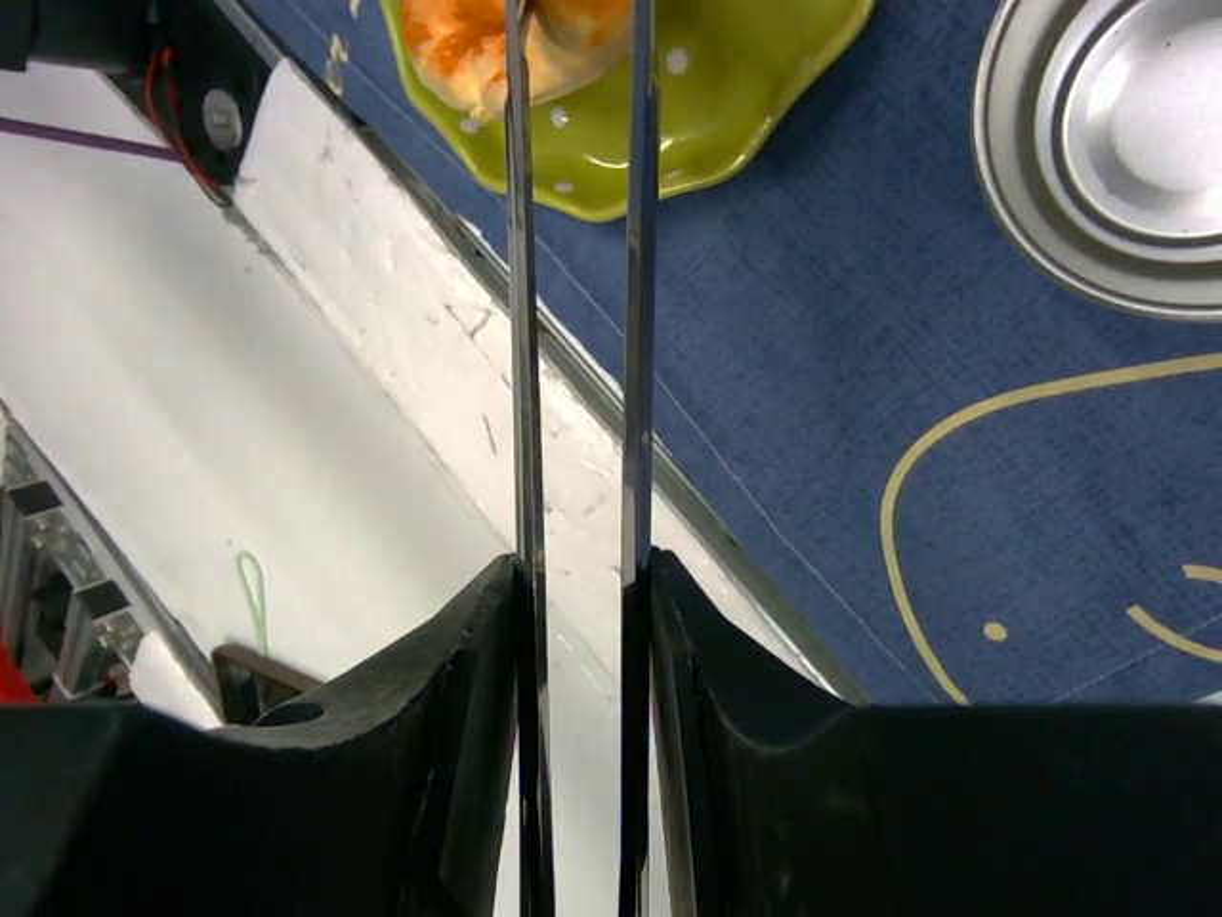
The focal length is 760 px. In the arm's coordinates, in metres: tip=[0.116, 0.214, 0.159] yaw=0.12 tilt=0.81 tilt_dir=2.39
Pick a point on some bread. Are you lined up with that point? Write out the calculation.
Bread: pixel (455, 42)
Going straight down, the gripper lands at: (817, 428)
Gap right in the image ~ -0.124 m
Gap up in the image ~ 0.128 m
Image right, in the arm's axes = (cos(yaw), sin(yaw)) = (cos(0.12), sin(0.12)) = (0.993, 0.120)
Image up, in the arm's axes = (-sin(yaw), cos(yaw)) = (-0.120, 0.993)
Move = gap right * image right + gap up * image up = -0.124 * (0.993, 0.120) + 0.128 * (-0.120, 0.993) = (-0.138, 0.112) m
Target = tip + move = (0.116, 0.214) + (-0.138, 0.112) = (-0.022, 0.326) m
Distance to move = sqrt((-0.138)**2 + 0.112**2) = 0.178 m
Lined up (within 0.02 m)? 0.178 >= 0.02, so no
